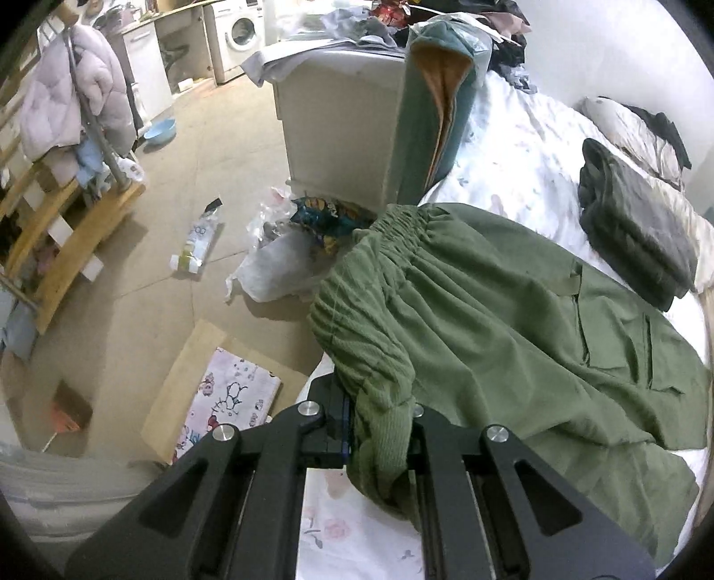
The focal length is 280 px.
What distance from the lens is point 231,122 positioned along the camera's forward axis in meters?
1.273

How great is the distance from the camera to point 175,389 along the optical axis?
1.643 ft

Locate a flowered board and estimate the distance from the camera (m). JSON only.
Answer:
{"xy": [223, 402], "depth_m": 0.492}

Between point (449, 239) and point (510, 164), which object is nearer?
point (449, 239)

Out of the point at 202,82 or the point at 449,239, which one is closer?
the point at 449,239

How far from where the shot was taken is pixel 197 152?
1.128 meters

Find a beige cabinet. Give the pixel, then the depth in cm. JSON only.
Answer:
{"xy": [339, 125], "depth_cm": 55.0}

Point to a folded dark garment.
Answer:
[634, 228]

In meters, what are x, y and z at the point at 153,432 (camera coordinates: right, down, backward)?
(-0.482, 0.342, -0.442)

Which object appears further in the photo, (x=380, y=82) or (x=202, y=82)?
(x=202, y=82)

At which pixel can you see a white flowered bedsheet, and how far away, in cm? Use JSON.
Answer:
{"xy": [513, 147], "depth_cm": 41.7}

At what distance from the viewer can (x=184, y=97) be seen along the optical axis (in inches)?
57.64

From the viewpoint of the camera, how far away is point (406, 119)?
29.3cm

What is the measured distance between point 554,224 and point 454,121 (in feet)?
0.748

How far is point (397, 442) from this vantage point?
0.074m

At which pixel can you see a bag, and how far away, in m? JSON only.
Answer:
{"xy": [277, 268], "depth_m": 0.711}

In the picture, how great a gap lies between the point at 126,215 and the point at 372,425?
1.423 metres

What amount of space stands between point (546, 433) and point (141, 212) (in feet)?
4.710

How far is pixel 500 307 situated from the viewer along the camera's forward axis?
23.2 cm

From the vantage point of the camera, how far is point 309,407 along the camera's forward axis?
8.4 cm

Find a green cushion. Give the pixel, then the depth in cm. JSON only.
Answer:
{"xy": [429, 112], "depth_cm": 25.7}

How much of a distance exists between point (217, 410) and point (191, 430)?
0.274ft

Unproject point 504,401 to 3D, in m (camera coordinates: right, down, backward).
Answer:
(0.101, 0.079, -0.158)
